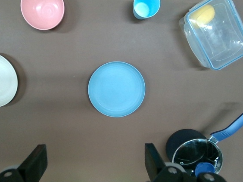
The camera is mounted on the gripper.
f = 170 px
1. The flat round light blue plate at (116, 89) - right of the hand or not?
Yes
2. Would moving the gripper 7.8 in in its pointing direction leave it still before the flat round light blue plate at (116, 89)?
Yes
